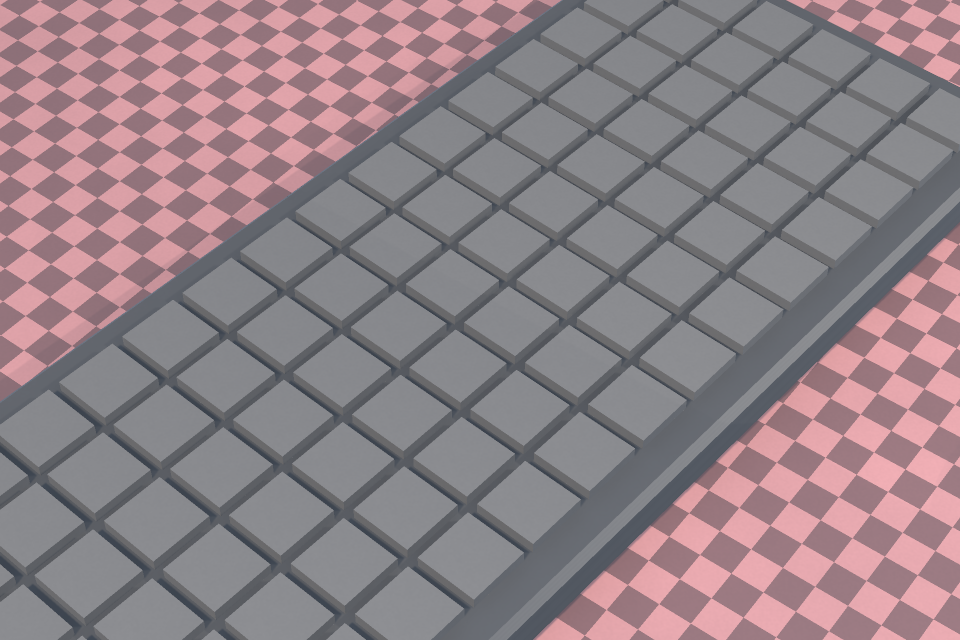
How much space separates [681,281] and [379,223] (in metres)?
0.08

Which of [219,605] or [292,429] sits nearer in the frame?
[219,605]

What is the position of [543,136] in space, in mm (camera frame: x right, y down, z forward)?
(17, -48, 481)

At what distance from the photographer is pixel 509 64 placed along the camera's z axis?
1.645ft

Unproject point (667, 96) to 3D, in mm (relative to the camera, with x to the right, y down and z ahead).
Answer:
(50, -60, 492)

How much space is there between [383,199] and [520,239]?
0.125ft

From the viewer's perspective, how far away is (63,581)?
0.39 meters

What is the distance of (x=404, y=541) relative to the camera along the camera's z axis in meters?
0.39

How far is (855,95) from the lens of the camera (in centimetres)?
49.5

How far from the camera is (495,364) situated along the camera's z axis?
42.7 cm

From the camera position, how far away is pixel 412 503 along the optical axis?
400 mm

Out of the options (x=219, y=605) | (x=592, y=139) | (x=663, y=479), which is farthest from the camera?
(x=592, y=139)

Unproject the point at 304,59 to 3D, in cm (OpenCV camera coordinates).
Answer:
(-5.0, -7.5, 52.9)

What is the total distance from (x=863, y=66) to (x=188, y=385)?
0.21 meters

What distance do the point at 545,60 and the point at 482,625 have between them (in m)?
0.18

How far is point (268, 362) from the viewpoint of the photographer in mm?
432

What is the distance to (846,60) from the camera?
50.3 centimetres

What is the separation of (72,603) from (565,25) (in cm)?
22.1

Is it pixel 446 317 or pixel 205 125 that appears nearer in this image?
pixel 446 317

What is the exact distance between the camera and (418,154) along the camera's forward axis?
0.48 m

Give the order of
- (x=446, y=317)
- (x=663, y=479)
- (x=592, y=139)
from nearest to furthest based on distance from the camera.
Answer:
(x=663, y=479) < (x=446, y=317) < (x=592, y=139)

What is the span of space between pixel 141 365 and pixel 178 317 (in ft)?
0.05
